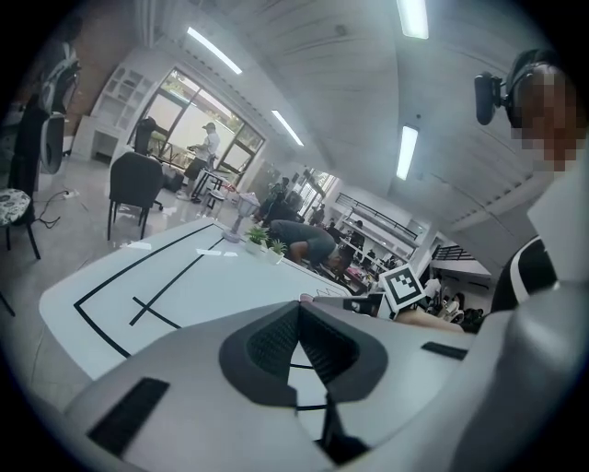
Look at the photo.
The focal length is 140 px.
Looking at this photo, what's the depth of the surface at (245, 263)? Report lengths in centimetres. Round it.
41 centimetres.
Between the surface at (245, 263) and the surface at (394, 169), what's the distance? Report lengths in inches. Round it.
132 inches.
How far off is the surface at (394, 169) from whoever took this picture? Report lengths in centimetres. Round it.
241 centimetres.
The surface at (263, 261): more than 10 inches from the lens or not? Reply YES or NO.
YES.
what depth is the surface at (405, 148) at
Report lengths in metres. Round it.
1.40 metres.
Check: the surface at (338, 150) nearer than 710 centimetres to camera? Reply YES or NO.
YES.
